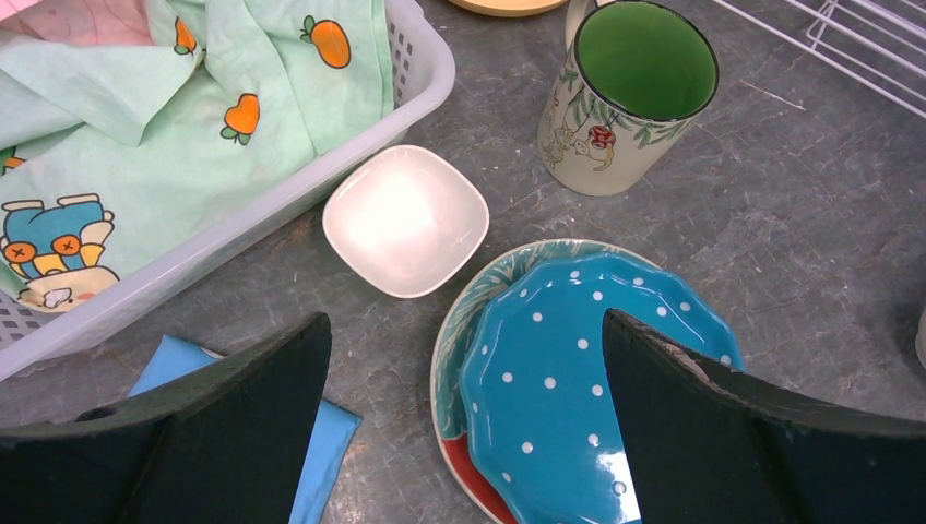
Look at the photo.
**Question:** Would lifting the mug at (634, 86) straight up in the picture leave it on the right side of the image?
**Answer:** Yes.

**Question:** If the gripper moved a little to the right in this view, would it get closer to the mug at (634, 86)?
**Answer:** Yes.

